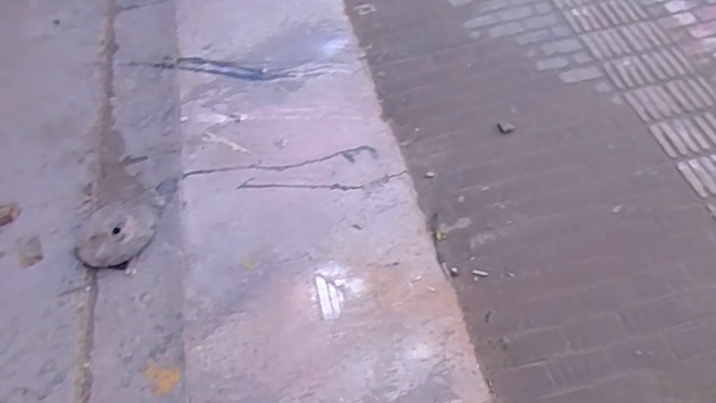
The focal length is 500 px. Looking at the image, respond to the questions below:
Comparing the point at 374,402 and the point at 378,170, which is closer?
the point at 374,402

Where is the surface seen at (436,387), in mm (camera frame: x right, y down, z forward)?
(241, 569, 1520)

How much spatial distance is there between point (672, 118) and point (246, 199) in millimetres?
1714

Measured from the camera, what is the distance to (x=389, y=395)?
149.9cm

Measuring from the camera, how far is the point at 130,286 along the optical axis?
165.2 cm

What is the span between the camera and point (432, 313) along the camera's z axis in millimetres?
1670

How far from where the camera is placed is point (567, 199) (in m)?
1.851

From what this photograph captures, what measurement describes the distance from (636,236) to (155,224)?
5.631 feet

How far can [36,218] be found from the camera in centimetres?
186.3

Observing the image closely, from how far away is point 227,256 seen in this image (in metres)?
1.710

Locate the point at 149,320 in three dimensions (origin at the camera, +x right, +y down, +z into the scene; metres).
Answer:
(-0.658, 0.376, 1.566)

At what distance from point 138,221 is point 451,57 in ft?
4.937

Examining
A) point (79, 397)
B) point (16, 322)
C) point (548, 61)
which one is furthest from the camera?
point (548, 61)

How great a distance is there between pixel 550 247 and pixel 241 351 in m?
1.114

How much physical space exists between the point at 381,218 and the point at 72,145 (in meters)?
1.266

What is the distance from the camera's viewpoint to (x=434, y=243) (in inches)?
71.74

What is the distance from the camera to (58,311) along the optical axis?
1610 mm

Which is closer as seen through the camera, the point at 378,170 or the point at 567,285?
the point at 567,285

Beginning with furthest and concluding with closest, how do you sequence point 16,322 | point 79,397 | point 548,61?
1. point 548,61
2. point 16,322
3. point 79,397

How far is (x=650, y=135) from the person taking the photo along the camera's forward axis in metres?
1.971

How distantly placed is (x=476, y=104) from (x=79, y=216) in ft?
5.341

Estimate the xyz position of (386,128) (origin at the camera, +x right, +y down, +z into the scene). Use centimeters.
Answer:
(12.4, -31.4, 215.1)

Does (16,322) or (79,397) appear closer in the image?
(79,397)
